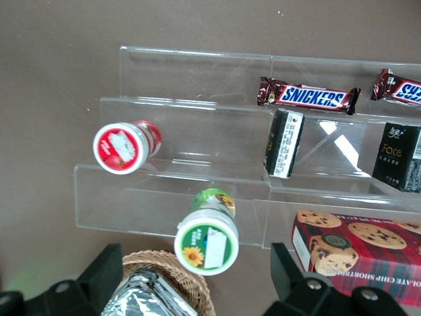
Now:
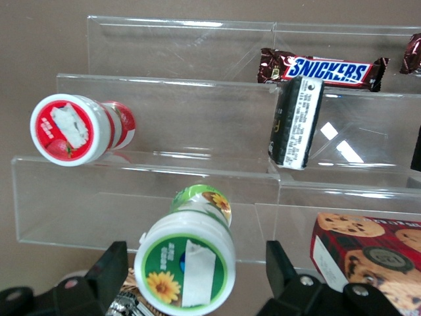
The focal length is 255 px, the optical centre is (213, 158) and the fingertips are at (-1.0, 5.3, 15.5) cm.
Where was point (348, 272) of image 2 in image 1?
[310, 249]
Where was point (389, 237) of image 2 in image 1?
[342, 228]
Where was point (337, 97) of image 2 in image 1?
[318, 121]
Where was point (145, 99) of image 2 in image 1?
[169, 119]
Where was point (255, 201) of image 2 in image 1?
[253, 197]
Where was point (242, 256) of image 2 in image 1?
[242, 240]
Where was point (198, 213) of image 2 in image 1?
[214, 210]
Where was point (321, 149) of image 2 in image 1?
[304, 158]
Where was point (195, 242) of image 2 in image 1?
[214, 229]
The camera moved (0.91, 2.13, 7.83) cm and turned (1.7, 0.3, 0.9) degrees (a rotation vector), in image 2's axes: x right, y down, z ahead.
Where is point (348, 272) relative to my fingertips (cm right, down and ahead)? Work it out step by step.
Match in image 1: (310, 249)
Lens distortion: small
Without the rotation = (310, 249) rotated by (-1.7, -0.3, -0.9) degrees = (311, 256)
Disparity in x = 311 - 348 = -37 px
Pixels from centre = 311 - 213 = 98 px
Depth = (focal length * move right - pixels from centre * move ahead) / disparity = (255 * 0.91 - 98 * 7.83) / (-37) = (232.05 - 767.34) / (-37) = -535.29 / (-37) = 14.5 cm
Right of the camera: about 7.8 cm
Down from the camera: about 6.6 cm
From the fingertips = (right, down, depth) - fingertips = (7.8, 6.6, 14.5) - (-1.0, 5.3, 15.5) = (8.8, 1.3, -1.0) cm
Would closing now pinch that exact spot? no
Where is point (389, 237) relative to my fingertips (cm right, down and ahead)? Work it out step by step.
Match in image 1: (342, 228)
Lens distortion: small
Without the rotation = (342, 228) rotated by (-1.7, -0.3, -0.9) degrees = (343, 234)
Disparity in x = 343 - 389 = -46 px
Pixels from centre = 343 - 213 = 130 px
Depth = (focal length * move right - pixels from centre * move ahead) / disparity = (255 * 0.91 - 130 * 7.83) / (-46) = (232.05 - 1017.9) / (-46) = -785.85 / (-46) = 17.1 cm
Right of the camera: about 12.0 cm
Down from the camera: about 5.4 cm
From the fingertips = (right, down, depth) - fingertips = (12.0, 5.4, 17.1) - (-1.0, 5.3, 15.5) = (13.0, 0.1, 1.6) cm
Would closing now pinch that exact spot? no
